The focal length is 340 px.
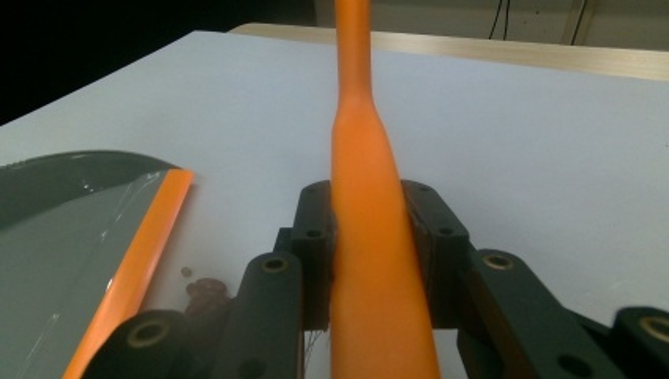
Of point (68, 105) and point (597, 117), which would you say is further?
point (68, 105)

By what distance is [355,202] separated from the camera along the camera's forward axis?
97 millimetres

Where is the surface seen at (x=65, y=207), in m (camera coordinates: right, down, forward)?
(-0.195, 0.013, 0.247)

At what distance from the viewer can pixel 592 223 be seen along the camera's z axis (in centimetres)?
17.0

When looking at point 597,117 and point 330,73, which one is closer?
point 597,117

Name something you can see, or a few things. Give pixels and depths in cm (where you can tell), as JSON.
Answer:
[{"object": "crumbs", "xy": [202, 288], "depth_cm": 17.8}, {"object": "orange lip", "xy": [133, 267]}]

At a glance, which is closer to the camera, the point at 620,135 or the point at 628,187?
the point at 628,187

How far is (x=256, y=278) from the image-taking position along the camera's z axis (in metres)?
0.07

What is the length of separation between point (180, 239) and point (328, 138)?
0.409 feet

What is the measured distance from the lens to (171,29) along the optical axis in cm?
87.0

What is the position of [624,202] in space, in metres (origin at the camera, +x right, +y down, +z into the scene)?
(0.151, 0.007, 0.176)

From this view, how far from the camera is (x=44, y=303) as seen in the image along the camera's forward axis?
18.7 cm

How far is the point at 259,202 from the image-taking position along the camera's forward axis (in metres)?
0.22

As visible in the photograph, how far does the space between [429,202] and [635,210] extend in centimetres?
14.8

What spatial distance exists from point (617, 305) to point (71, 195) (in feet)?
1.08

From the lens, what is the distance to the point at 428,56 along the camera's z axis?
337mm

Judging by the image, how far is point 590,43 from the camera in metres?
1.14
